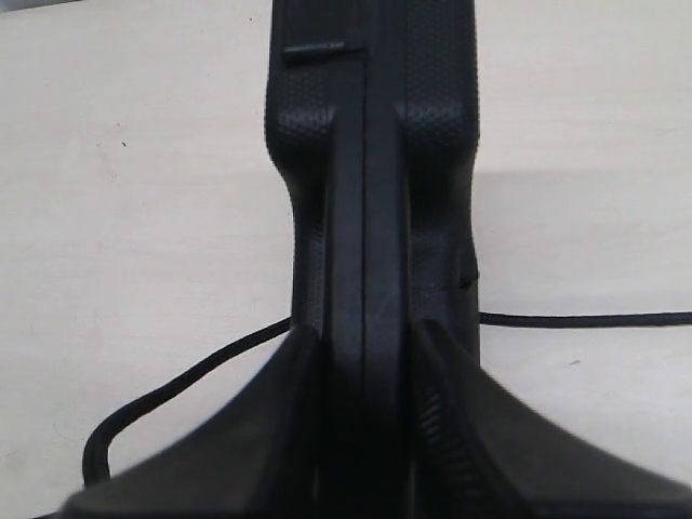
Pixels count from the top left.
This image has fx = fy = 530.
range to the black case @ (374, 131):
13 centimetres
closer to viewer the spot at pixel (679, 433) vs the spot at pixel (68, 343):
The spot at pixel (679, 433)
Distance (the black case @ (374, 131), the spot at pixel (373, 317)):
4 centimetres
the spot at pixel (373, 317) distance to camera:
11 centimetres
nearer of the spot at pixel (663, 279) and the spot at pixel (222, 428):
The spot at pixel (222, 428)
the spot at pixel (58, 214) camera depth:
42 centimetres
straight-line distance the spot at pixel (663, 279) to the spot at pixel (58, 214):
42 centimetres
